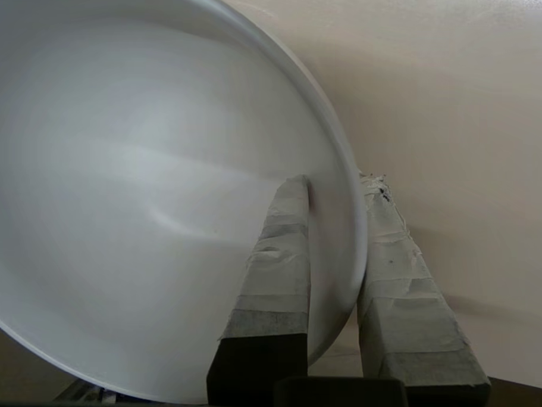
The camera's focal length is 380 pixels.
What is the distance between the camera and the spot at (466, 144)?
16.1 centimetres
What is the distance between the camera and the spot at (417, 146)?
15.9 centimetres
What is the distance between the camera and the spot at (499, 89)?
15.2 centimetres
